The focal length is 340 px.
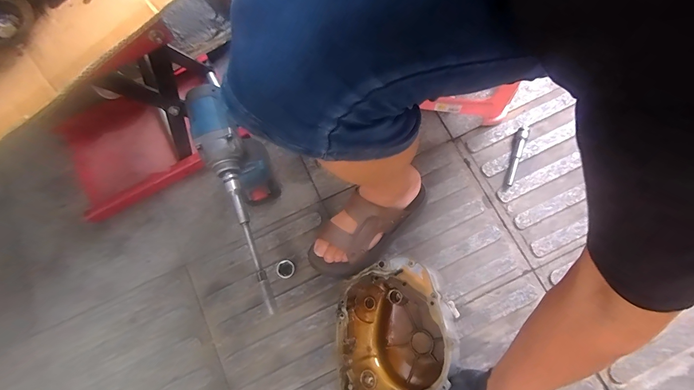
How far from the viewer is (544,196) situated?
2.176ft

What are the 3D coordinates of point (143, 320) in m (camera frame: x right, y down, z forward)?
(-0.384, 0.238, 0.623)

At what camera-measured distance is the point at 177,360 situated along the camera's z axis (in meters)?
0.61

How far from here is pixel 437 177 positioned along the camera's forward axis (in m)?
0.68

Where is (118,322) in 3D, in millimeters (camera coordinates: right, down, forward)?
(-430, 241, 621)

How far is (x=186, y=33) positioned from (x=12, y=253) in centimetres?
56.4

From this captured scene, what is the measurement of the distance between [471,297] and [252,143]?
509 millimetres

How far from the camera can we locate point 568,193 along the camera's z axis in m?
0.66

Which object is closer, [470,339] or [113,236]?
[470,339]

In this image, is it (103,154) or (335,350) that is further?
(103,154)

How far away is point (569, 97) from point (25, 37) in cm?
88.4

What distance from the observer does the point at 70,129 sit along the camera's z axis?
2.220ft

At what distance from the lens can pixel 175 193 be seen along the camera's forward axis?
67.8cm

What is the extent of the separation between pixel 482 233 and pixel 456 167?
14.3 centimetres

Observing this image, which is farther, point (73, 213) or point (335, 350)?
point (73, 213)

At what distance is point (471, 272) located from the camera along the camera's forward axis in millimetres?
634

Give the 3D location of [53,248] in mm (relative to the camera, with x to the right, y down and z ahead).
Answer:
(-576, 106, 651)

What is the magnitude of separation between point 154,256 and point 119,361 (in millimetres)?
196

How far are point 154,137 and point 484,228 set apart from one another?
703 millimetres

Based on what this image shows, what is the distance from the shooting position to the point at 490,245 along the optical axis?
0.65 metres

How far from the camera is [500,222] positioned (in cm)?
65.6
